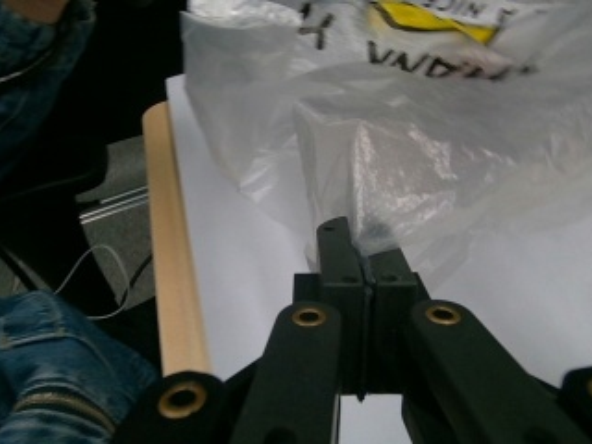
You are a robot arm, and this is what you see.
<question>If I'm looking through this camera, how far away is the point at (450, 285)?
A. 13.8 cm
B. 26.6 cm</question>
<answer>B</answer>
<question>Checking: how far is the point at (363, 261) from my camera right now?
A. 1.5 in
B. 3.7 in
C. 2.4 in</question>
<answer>B</answer>
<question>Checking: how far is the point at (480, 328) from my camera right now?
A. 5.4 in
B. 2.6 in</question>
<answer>B</answer>
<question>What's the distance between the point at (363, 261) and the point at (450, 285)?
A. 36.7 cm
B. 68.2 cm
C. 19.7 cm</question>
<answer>C</answer>
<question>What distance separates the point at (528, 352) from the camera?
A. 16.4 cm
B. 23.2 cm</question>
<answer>B</answer>
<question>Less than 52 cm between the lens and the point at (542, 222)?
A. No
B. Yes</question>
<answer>B</answer>
